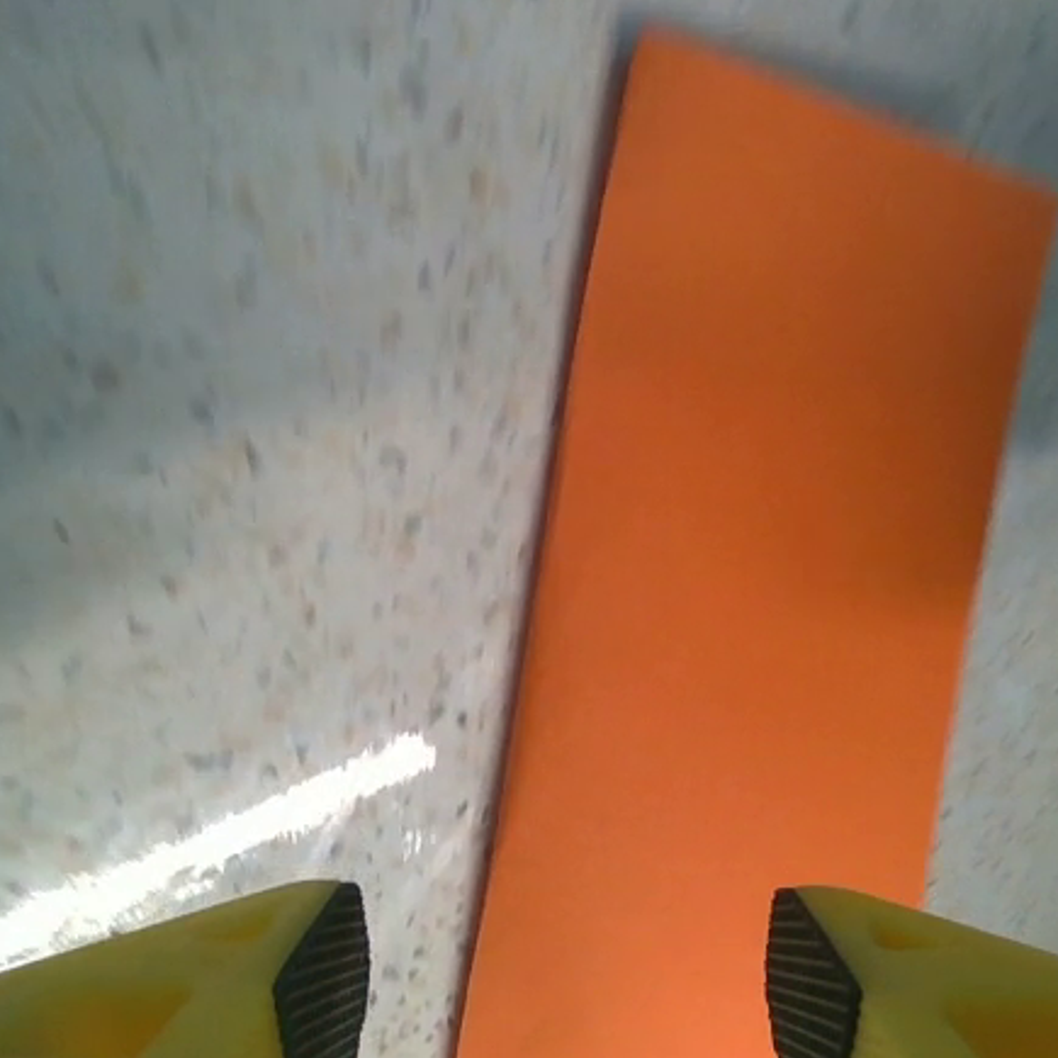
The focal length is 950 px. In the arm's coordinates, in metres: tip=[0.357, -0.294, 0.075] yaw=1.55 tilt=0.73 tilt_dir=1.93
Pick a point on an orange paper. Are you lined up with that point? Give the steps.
Orange paper: at (811, 302)
Going straight down, the gripper lands at: (294, 735)
Gap right in the image: about 0.101 m
Gap up in the image: about 0.066 m
Image right, in the arm's axes = (cos(yaw), sin(yaw)) = (cos(1.55), sin(1.55)) = (0.021, 1.000)
Image up, in the arm's axes = (-sin(yaw), cos(yaw)) = (-1.000, 0.021)
Move = gap right * image right + gap up * image up = 0.101 * (0.021, 1.000) + 0.066 * (-1.000, 0.021) = (-0.064, 0.102) m
Target = tip + move = (0.357, -0.294) + (-0.064, 0.102) = (0.293, -0.192) m
Distance to move = sqrt((-0.064)^2 + 0.102^2) = 0.120 m
Lined up (within 0.02 m)? 0.120 >= 0.02, so no
